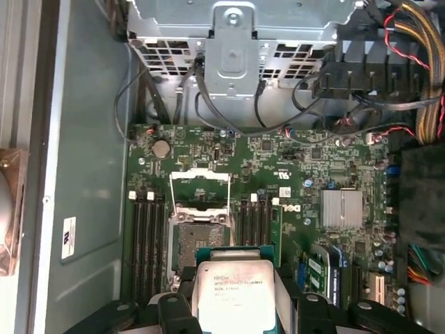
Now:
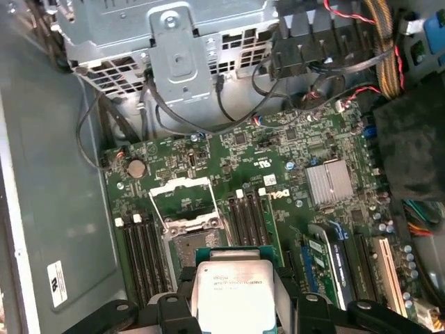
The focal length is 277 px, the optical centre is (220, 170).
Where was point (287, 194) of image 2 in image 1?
[298, 210]
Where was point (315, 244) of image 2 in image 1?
[315, 264]
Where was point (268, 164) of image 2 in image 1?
[287, 177]
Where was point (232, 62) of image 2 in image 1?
[278, 71]
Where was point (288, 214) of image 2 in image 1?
[294, 229]
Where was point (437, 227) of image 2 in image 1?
[436, 278]
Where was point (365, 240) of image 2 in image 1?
[362, 273]
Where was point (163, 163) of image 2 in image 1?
[187, 150]
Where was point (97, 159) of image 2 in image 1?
[126, 130]
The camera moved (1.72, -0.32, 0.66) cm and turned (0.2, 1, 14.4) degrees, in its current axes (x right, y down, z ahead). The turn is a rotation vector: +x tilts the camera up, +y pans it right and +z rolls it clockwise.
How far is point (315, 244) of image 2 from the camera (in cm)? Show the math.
In image 1: (315, 264)
Lens distortion: small
With the camera's turn undone = (315, 264) rotated by (-0.2, -1, -14.4) degrees = (330, 239)
Disparity in x = 330 - 315 = 15 px
Pixels from centre = 330 - 220 = 110 px
Depth = (focal length · move right - pixels from centre · move ahead) / disparity = (277 · 1.72 - 110 · 0.66) / 15 = (476.44 - 72.6) / 15 = 403.84 / 15 = 26.9 cm
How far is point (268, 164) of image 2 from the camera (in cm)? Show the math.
In image 1: (287, 177)
Lens distortion: small
With the camera's turn undone = (287, 177) rotated by (-0.2, -1, -14.4) degrees = (282, 162)
Disparity in x = 282 - 268 = 14 px
Pixels from centre = 282 - 220 = 62 px
Depth = (focal length · move right - pixels from centre · move ahead) / disparity = (277 · 1.72 - 62 · 0.66) / 14 = (476.44 - 40.92) / 14 = 435.52 / 14 = 31.1 cm
